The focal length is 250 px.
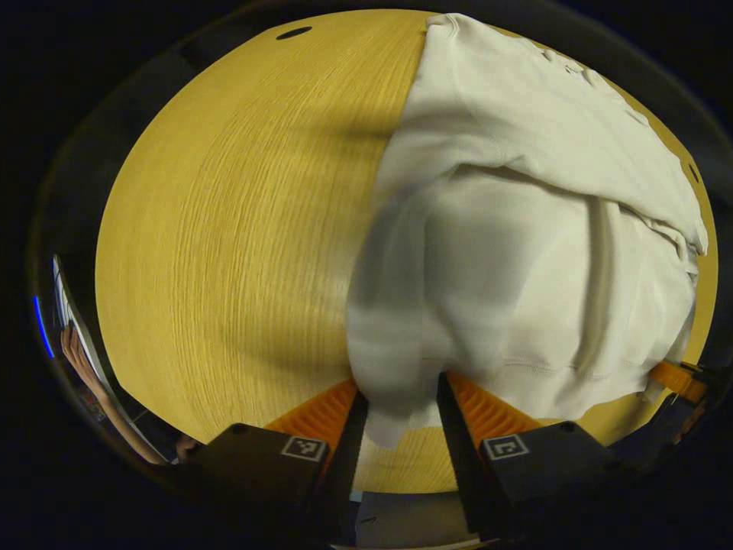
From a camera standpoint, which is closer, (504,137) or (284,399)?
(504,137)

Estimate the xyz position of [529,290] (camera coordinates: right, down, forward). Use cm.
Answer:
(9.5, 1.0, 11.9)

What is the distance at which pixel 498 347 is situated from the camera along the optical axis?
12.0 centimetres

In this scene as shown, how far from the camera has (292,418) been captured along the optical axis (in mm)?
85

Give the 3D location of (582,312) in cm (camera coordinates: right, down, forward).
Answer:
(14.4, 2.9, 11.5)

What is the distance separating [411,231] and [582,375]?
0.547ft

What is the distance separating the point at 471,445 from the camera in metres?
0.059

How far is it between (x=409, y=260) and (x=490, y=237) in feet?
0.156

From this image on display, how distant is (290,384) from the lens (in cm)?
15.8

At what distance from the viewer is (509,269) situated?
0.118 metres

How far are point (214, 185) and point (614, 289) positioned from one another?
303mm

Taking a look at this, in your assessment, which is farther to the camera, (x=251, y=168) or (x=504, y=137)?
(x=251, y=168)

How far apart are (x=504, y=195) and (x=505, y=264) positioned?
0.047 m

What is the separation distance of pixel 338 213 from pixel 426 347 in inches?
4.12

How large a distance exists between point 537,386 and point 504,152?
172 millimetres

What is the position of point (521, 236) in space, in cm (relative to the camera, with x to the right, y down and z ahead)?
(8.6, -2.6, 11.5)

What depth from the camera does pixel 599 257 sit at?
0.356 feet

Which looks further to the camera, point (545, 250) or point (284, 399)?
point (284, 399)

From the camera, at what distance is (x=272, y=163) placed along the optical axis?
0.490 ft

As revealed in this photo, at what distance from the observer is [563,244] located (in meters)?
0.116

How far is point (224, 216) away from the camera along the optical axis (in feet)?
0.514
